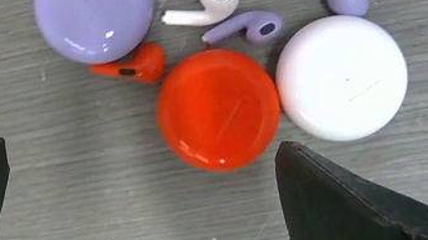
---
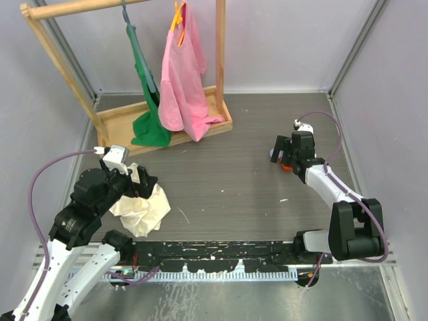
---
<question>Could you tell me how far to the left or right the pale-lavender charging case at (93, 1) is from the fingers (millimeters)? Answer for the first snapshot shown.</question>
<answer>Just about 19 mm left.</answer>
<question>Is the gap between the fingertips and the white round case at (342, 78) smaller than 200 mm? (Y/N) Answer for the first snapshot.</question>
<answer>Y</answer>
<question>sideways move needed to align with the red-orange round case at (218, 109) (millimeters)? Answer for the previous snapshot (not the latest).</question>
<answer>Roughly 30 mm right.</answer>
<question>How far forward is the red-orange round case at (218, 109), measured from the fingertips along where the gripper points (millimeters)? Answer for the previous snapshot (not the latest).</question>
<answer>36 mm or so.</answer>
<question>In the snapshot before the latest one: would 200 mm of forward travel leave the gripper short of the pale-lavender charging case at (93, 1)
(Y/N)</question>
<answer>N</answer>
